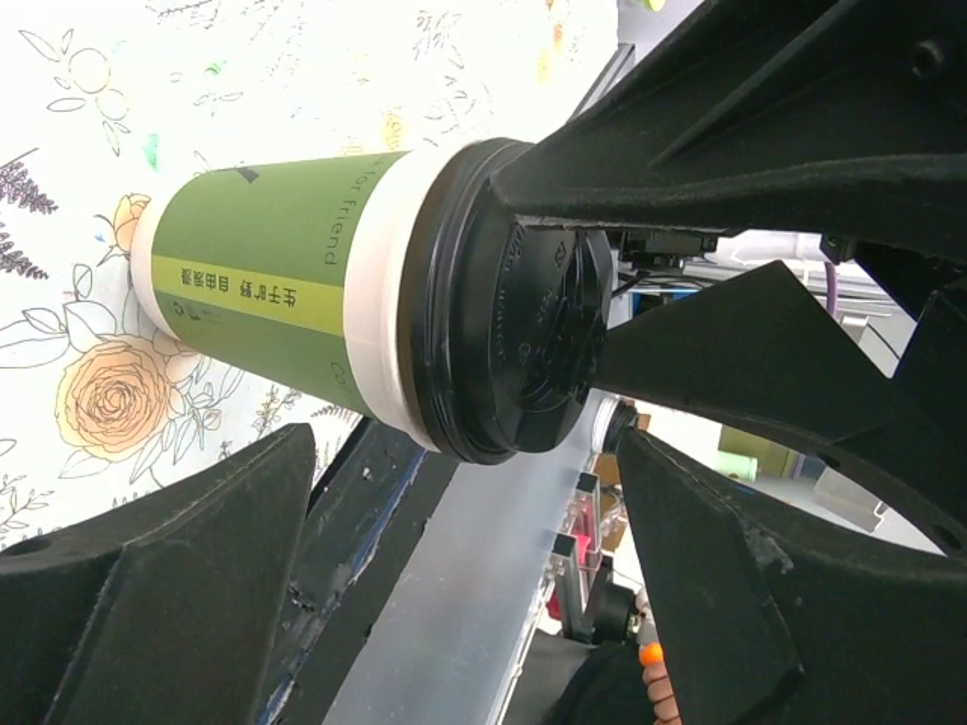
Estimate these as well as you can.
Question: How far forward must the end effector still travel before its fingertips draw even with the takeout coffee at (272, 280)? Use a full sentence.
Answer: Moving straight along its axis, the tool tip reaches the level of the takeout coffee at (272, 280) after 0.031 meters.

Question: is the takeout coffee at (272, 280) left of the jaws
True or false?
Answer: true

